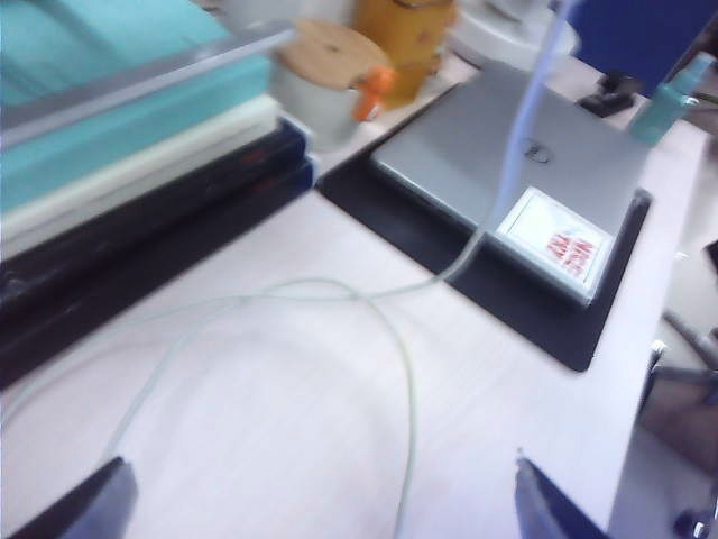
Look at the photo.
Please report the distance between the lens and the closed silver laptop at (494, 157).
approximately 522 millimetres

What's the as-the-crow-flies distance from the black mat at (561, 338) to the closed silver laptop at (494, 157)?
approximately 206 millimetres

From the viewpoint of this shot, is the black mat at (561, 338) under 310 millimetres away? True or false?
false

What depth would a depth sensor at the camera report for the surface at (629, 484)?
approximately 1155 millimetres

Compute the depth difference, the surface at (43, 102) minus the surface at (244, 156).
approximately -102 millimetres

